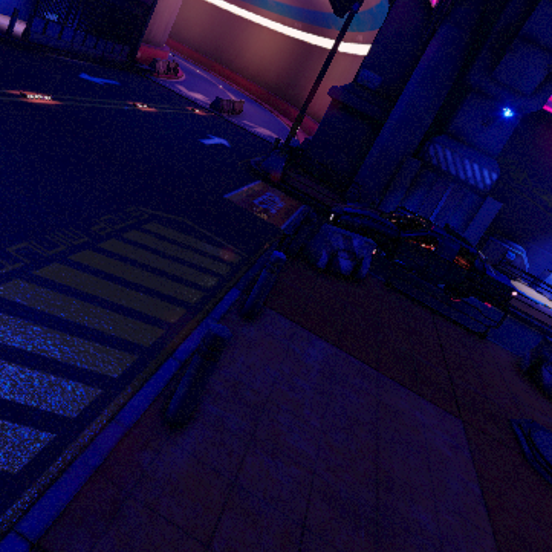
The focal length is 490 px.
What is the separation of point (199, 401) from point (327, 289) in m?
5.16

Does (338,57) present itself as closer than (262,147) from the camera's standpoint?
No

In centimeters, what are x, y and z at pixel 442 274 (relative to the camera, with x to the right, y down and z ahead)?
(449, -14, 1358)

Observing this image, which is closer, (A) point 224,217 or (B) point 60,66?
(A) point 224,217

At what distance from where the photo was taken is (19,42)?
17.4 meters

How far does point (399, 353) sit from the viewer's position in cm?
893

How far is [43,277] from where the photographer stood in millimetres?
6058

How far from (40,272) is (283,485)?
3.82 meters

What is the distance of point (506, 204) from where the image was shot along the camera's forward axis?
22566 millimetres

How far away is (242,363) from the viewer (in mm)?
6266

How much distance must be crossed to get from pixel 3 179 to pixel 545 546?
29.4 ft

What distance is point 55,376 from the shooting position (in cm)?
484

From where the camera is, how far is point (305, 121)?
42506 mm

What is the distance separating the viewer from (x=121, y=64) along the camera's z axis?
24.9 metres

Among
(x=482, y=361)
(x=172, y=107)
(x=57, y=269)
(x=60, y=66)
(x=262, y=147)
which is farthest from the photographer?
(x=262, y=147)

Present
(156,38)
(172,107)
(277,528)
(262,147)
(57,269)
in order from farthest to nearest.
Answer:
(156,38), (262,147), (172,107), (57,269), (277,528)

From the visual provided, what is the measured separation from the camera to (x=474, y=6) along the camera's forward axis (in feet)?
63.4

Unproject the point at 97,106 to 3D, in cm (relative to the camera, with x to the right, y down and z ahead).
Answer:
(-584, -557, 1509)

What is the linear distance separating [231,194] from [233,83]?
47.9 meters

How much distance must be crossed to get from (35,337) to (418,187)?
56.1 feet

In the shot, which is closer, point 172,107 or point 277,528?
point 277,528

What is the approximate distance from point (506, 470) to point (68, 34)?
72.9 feet

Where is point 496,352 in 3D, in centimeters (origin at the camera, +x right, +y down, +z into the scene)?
(498, 163, 1173)
